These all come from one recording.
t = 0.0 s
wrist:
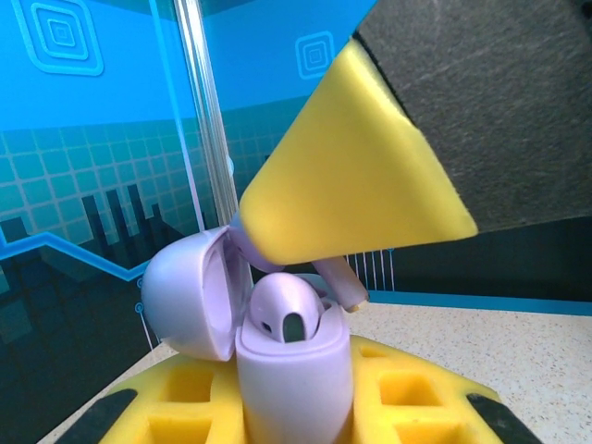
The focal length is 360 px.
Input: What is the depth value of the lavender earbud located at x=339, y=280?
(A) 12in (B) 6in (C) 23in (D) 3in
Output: D
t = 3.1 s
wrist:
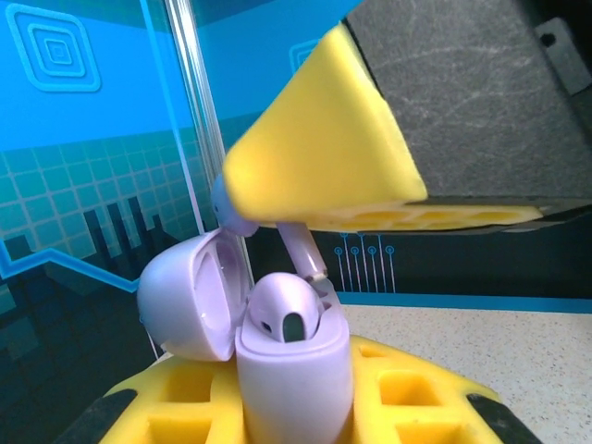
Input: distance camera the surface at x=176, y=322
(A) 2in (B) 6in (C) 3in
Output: C
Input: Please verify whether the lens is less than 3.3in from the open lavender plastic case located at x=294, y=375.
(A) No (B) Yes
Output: B
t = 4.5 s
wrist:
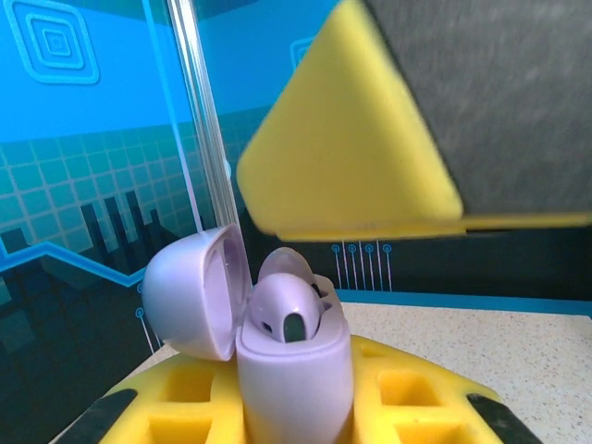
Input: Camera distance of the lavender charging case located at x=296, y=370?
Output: 2in
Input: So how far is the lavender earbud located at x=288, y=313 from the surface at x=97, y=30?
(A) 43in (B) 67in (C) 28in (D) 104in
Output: C
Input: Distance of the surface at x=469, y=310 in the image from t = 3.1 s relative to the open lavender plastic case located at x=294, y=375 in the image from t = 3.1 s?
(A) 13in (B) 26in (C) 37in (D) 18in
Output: B
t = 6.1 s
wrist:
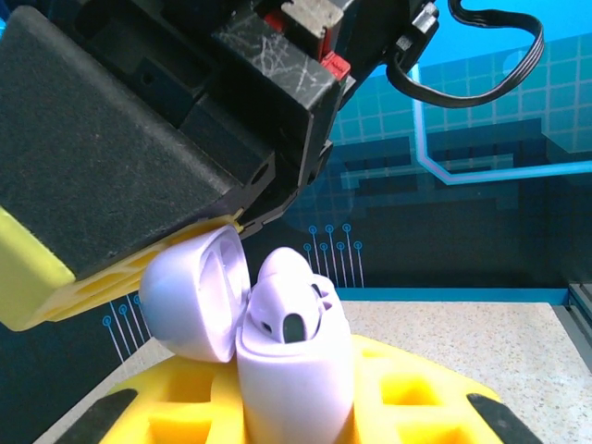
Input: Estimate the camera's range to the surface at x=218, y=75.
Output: 3in
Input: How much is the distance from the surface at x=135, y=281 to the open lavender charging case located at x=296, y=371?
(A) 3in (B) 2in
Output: A
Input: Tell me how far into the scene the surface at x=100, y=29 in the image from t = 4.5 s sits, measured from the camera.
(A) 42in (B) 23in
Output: B
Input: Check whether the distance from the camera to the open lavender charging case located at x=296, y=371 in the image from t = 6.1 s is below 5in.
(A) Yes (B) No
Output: A
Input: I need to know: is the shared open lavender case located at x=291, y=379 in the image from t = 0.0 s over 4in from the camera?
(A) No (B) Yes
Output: A
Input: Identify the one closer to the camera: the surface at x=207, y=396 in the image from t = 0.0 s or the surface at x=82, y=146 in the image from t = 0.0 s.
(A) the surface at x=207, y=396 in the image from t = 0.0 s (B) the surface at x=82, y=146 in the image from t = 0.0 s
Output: A
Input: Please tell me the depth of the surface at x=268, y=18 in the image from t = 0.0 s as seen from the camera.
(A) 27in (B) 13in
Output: A
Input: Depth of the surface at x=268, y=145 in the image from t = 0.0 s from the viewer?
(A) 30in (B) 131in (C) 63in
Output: A
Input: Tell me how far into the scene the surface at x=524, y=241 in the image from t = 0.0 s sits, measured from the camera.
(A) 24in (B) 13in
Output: A
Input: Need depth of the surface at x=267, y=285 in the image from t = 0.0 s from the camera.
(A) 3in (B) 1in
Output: A
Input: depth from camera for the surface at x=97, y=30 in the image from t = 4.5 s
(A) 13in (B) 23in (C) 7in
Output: B
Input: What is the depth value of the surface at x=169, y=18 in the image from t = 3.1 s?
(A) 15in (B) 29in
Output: B
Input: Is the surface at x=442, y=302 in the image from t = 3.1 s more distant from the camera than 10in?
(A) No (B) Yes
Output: B
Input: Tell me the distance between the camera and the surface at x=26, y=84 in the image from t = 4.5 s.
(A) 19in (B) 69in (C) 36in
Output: A
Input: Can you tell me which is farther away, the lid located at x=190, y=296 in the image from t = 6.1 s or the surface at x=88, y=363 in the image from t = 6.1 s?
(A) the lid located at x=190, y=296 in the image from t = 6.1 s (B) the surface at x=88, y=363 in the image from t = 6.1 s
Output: B
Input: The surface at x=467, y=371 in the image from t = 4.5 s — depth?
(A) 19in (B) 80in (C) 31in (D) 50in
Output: A
